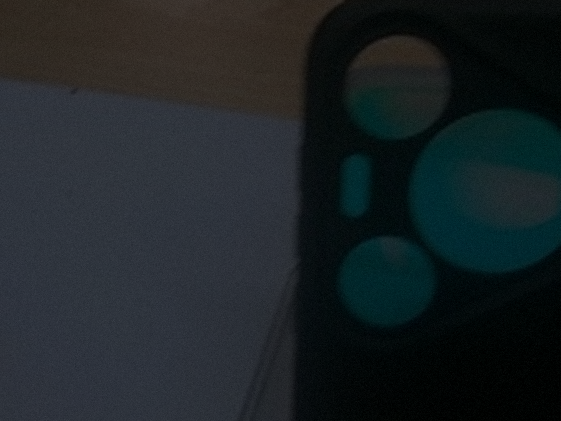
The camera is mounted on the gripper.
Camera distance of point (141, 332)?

Along the camera's viewing axis, point (141, 332) is 240 millimeters out.

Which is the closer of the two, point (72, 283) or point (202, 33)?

In the comparison between point (72, 283) and point (202, 33), the closer to the camera is point (72, 283).

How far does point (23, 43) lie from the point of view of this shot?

The range from the camera to point (23, 43) is 377 millimeters.

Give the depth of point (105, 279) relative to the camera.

In camera coordinates, point (105, 279) has a depth of 256 millimeters.

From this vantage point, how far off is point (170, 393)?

The camera sees point (170, 393) at a depth of 225 millimeters.

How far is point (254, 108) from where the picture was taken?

In this image, the depth of point (254, 108) is roughly 318 millimeters.

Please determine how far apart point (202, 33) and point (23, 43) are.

distance from point (202, 33) to point (23, 43) is roughly 101 millimeters

